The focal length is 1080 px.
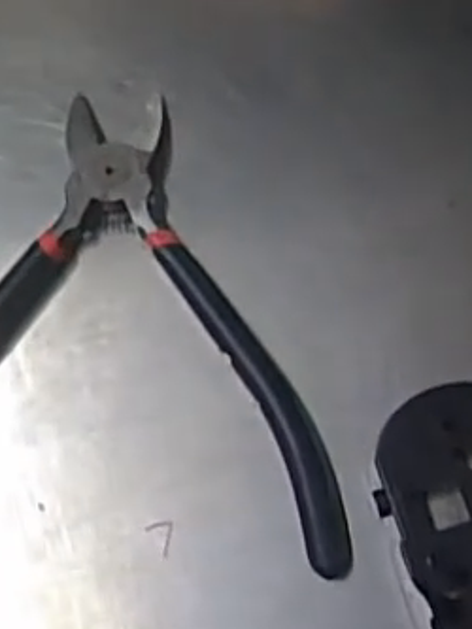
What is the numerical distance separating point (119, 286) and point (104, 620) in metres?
0.095

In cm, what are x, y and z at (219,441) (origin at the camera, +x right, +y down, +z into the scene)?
(-0.4, 3.5, 29.4)

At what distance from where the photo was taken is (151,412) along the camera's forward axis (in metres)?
0.297

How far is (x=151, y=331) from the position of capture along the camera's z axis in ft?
1.009

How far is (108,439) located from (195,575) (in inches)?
1.75

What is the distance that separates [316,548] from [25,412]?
9.0 centimetres

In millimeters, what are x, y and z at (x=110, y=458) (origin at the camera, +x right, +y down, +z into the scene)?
(-35, 39, 294)

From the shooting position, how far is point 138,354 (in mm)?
304

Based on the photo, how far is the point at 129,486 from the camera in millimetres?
293

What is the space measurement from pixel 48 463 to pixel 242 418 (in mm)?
55

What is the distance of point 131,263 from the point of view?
315 mm

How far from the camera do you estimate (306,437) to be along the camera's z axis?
0.292m

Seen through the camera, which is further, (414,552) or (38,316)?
(38,316)

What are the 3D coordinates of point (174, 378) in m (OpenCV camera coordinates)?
(-0.017, 0.018, 0.301)

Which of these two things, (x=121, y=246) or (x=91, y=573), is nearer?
(x=91, y=573)

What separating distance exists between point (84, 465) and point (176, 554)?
3.6cm

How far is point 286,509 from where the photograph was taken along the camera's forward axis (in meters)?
0.291

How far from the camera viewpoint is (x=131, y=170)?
0.313 m

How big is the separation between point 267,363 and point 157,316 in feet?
0.115

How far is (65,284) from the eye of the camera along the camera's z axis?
0.312 metres
